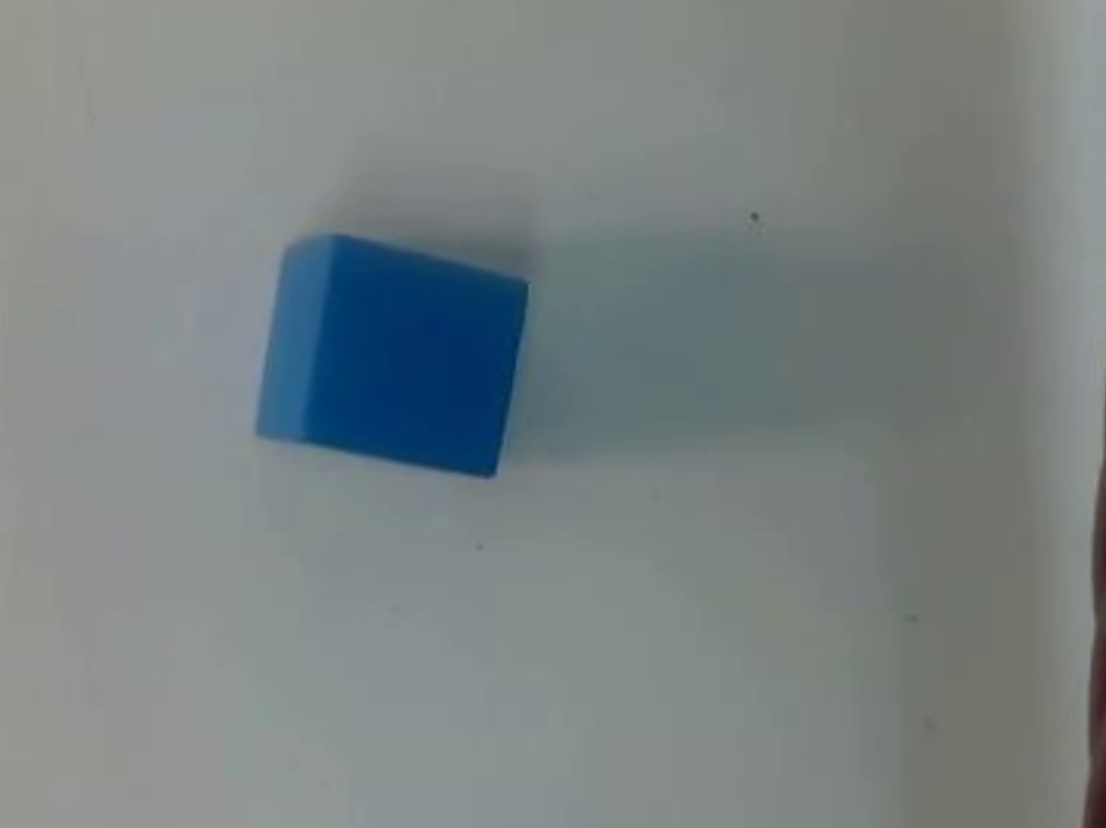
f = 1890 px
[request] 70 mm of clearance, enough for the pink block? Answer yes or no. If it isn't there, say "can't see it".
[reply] can't see it
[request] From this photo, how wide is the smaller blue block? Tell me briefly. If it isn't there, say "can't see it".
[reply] Around 37 mm, I'd say.
